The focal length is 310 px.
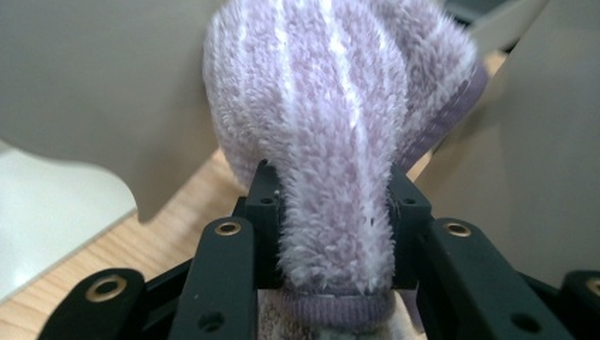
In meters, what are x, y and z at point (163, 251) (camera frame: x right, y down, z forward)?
(-0.073, 0.044, 0.165)

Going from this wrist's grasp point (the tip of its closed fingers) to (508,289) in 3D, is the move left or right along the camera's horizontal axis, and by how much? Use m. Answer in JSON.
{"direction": "right", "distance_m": 0.027}

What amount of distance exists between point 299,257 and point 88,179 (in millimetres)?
169

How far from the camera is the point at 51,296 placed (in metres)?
0.143

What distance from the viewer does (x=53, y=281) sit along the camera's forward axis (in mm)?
147

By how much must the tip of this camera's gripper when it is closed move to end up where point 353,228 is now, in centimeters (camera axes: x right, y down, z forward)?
(0.4, 0.8, -3.6)

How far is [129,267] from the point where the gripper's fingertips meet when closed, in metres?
0.115

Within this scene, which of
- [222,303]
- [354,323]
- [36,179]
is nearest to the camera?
[222,303]

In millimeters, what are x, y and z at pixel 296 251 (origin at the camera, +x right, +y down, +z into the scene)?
(-1, 20, 76)

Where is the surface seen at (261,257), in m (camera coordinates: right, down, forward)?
(-0.010, 0.022, 0.078)

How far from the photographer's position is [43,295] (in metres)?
0.143

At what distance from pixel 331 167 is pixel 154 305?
2.01 inches

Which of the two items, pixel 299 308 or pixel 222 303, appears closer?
pixel 222 303

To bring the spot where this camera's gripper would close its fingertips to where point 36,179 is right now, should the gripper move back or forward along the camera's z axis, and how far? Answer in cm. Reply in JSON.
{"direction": "forward", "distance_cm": 6.7}

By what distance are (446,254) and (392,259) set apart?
0.054 feet

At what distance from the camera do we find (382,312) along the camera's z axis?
0.073 meters

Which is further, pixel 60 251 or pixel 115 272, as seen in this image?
pixel 60 251

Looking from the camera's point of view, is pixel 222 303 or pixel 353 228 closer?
pixel 222 303

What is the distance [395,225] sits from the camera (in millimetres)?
77

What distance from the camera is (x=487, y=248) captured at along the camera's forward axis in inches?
2.52

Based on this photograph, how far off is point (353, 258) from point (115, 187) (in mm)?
166

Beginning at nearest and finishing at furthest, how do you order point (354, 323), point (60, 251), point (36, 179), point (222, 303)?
point (222, 303)
point (354, 323)
point (60, 251)
point (36, 179)

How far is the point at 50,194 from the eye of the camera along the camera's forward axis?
6.88 inches

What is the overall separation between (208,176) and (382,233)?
148 millimetres

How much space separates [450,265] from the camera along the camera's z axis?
0.060 meters

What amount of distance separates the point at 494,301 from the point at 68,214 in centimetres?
19.9

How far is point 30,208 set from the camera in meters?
0.168
